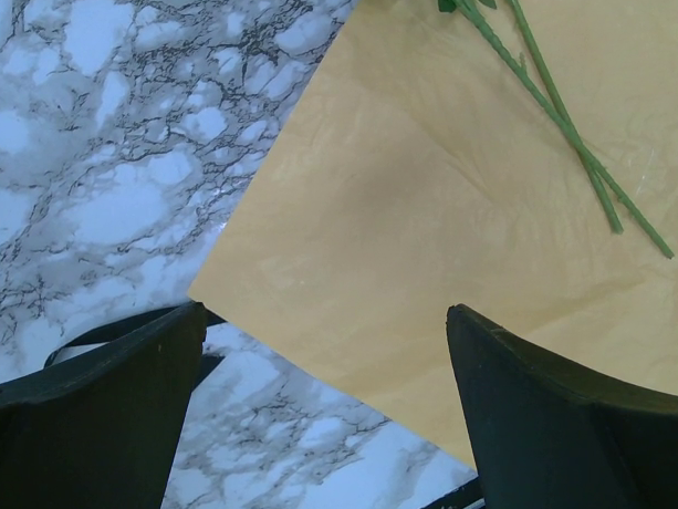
depth from camera for the spot at (42, 123)
Give it in cm. Roughly is fine. Reply in plain English. -> Along the camera's viewing axis, the spot at (42, 123) is 32 centimeters out.
depth from camera for the spot at (263, 45)
Give it in cm. Roughly is fine. Reply in plain English. -> Along the camera's viewing axis, the spot at (263, 45) is 30 centimeters out.
depth from camera for the spot at (219, 478)
Give it in cm. Roughly is fine. Reply in plain English. -> Along the camera's viewing axis, the spot at (219, 478) is 38 centimeters out.
depth from camera for the spot at (211, 498)
Give it in cm. Roughly is fine. Reply in plain English. -> Along the camera's viewing axis, the spot at (211, 498) is 38 centimeters out.
depth from camera for the spot at (231, 499)
Give it in cm. Roughly is fine. Reply in plain English. -> Along the camera's viewing axis, the spot at (231, 499) is 38 centimeters out.
depth from camera for the spot at (546, 19)
Give it in cm. Roughly is fine. Reply in plain English. -> Along the camera's viewing axis, the spot at (546, 19) is 29 centimeters out.
